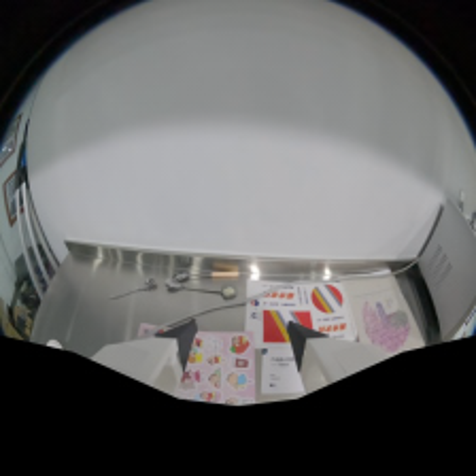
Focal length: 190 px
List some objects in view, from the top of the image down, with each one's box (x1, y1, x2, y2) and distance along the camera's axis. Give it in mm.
- red striped sticker sheet: [246, 280, 357, 348]; 336 mm
- pink sticker sheet: [176, 332, 255, 406]; 243 mm
- white paper card: [261, 346, 304, 393]; 235 mm

